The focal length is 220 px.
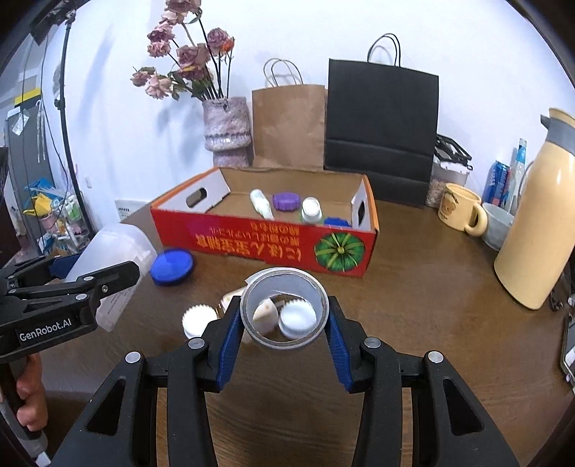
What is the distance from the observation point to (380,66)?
0.324 metres

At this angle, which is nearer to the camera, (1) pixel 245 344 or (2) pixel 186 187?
(1) pixel 245 344

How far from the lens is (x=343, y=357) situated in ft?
0.230

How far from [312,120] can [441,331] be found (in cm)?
50.6

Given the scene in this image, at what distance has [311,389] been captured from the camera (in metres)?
0.155

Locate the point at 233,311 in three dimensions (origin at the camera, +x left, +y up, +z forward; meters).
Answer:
(0.024, -0.031, 0.095)

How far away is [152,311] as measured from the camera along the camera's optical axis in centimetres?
22.1

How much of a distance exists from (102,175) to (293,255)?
52.94 inches

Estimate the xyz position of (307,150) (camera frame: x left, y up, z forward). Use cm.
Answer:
(-5.5, 23.1, 51.4)

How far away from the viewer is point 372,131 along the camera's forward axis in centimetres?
40.9

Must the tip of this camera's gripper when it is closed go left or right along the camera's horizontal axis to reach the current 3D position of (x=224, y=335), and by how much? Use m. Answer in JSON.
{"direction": "left", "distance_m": 0.024}

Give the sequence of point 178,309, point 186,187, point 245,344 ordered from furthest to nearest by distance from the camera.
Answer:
point 186,187, point 178,309, point 245,344

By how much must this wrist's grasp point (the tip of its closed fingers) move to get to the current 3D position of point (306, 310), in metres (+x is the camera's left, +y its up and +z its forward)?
(-0.020, -0.030, 0.080)

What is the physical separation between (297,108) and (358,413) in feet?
1.909

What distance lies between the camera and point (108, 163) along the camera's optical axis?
864 millimetres

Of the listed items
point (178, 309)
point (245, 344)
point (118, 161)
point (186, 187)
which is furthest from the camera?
point (118, 161)

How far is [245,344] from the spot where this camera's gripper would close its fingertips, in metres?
0.097

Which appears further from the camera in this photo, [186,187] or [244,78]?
[244,78]

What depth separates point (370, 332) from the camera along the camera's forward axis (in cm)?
20.0

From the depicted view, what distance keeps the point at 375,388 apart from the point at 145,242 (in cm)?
17.9

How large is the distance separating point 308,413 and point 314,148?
1.730 ft

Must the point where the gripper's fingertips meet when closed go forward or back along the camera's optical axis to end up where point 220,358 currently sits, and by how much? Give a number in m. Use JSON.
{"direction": "back", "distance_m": 0.062}

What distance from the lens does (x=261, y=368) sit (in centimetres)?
17.3

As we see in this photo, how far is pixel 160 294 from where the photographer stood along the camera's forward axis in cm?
24.3

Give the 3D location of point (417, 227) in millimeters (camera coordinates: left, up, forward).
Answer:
(-260, 31, 376)

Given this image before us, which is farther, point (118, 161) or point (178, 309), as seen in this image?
point (118, 161)

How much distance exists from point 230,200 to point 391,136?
38.3 cm
